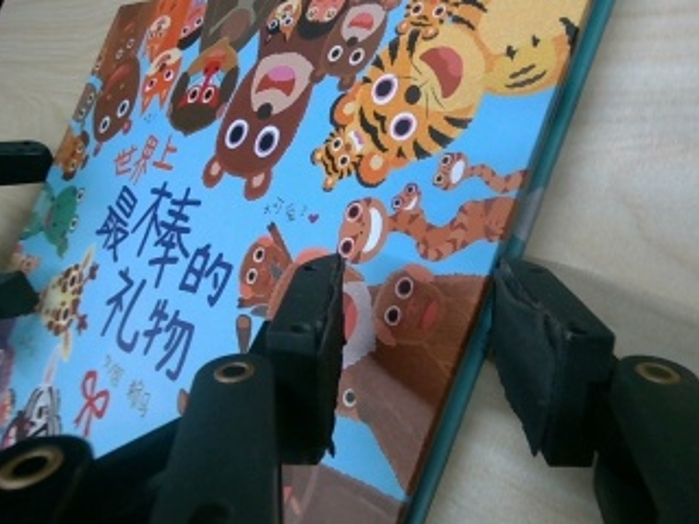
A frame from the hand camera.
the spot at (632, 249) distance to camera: 10 cm.
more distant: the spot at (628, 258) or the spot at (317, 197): The spot at (317, 197).
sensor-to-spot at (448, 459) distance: 11 cm.
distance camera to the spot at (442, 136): 12 cm.
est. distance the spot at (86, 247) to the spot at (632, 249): 22 cm.
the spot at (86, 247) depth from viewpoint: 22 cm.
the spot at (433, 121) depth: 13 cm.
